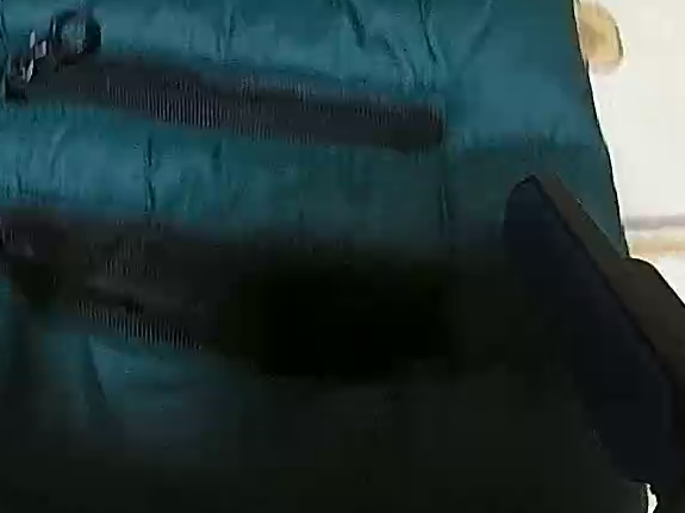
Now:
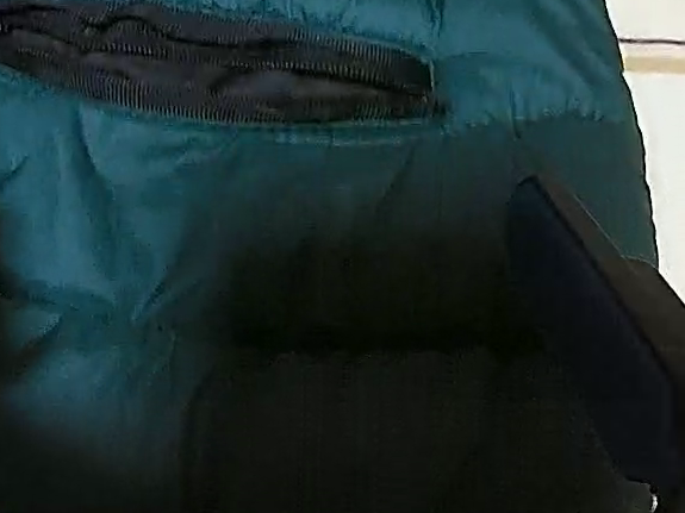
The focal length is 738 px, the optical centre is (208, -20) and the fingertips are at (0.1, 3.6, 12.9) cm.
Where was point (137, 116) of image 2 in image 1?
[146, 348]
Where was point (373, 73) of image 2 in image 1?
[382, 297]
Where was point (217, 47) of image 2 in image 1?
[226, 269]
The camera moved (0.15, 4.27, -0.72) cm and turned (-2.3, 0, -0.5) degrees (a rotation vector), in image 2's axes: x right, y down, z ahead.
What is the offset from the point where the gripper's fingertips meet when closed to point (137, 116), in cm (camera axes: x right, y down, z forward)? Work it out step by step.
In image 1: (146, 348)
Lens distortion: too large to triangulate
Depth: about 14.9 cm
Right of the camera = (x - centre x) * depth / focal length = (137 - 208) * 14.9 / 738 = -1.4 cm
Down from the camera = (y - centre y) * depth / focal length = (116 - (-20)) * 14.9 / 738 = 2.7 cm
From the fingertips = (right, down, depth) - fingertips = (-1.4, 2.7, 14.9) - (0.1, 3.6, 12.9) = (-1.5, -0.9, 2.0) cm
Would closing now pinch that exact spot? no
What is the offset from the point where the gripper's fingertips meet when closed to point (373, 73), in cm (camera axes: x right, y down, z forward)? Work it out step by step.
In image 1: (382, 297)
Lens distortion: too large to triangulate
Depth: about 15.2 cm
Right of the camera = (x - centre x) * depth / focal length = (373 - 208) * 15.2 / 738 = 3.4 cm
Down from the camera = (y - centre y) * depth / focal length = (73 - (-20)) * 15.2 / 738 = 1.9 cm
From the fingertips = (right, down, depth) - fingertips = (3.4, 1.9, 15.2) - (0.1, 3.6, 12.9) = (3.3, -1.7, 2.3) cm
Would closing now pinch that exact spot? no
